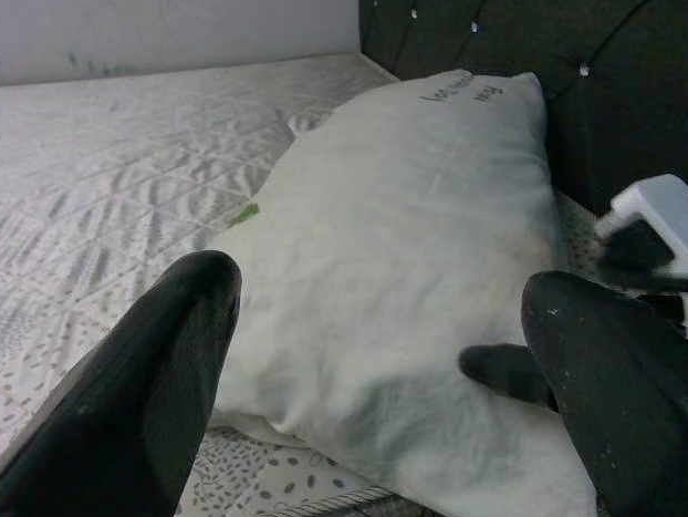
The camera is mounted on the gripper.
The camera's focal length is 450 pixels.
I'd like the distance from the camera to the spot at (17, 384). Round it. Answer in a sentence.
It's roughly 41 centimeters from the lens.
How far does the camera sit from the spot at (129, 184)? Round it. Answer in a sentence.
The depth is 73 centimeters.
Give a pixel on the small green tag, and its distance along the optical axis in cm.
(245, 215), 40 centimeters
